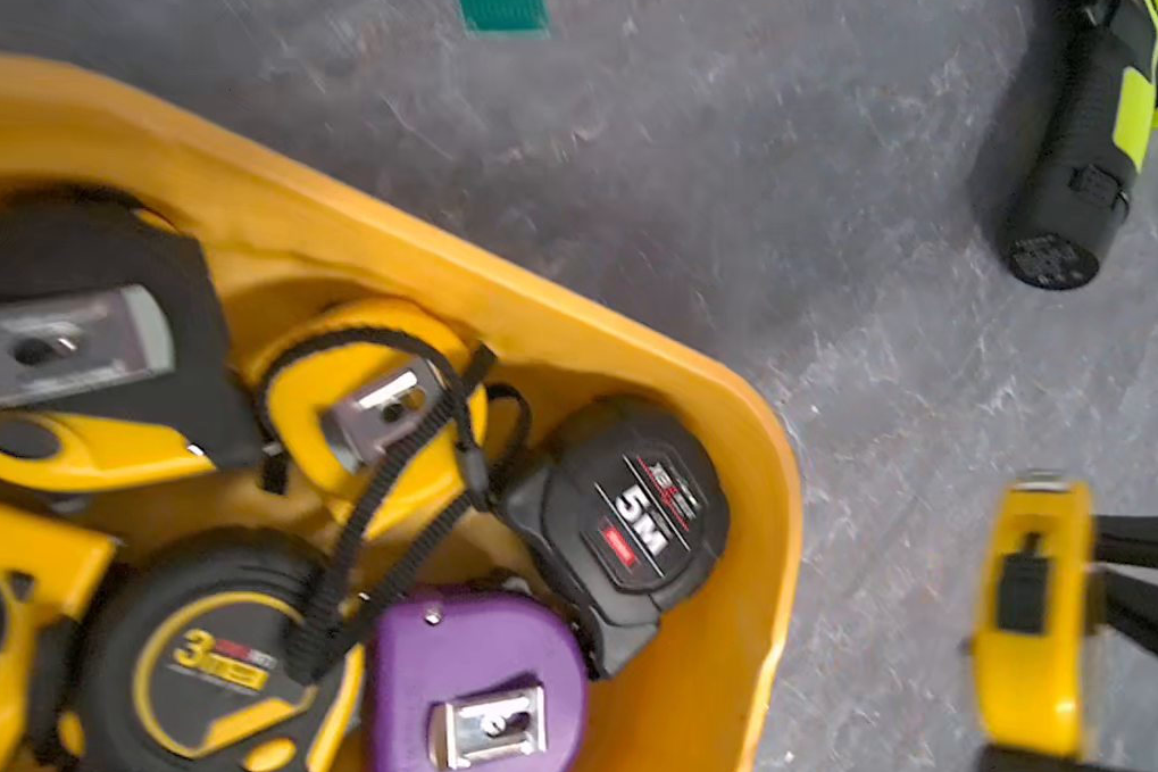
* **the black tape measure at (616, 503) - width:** 67 mm.
